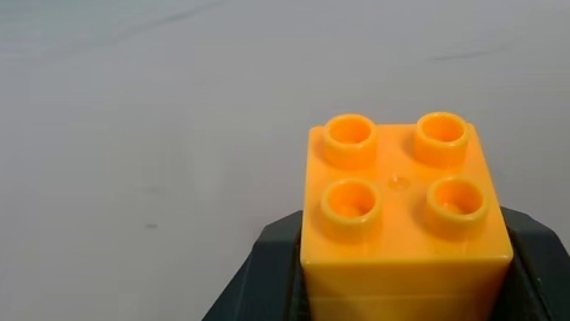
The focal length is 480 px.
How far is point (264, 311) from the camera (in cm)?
6.4
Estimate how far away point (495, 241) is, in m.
0.07
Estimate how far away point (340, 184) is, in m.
0.08
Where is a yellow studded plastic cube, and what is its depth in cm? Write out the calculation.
Location: (406, 251)
Opposite edges: (301, 244), (508, 239)
Apparent size = √((508 - 301)² + (244 - 239)²) = 207 px
Physical size ≈ 3.2 cm
Distance = focal length × physical size / apparent size = 480 × 3.2 / 207 = 7.4 cm
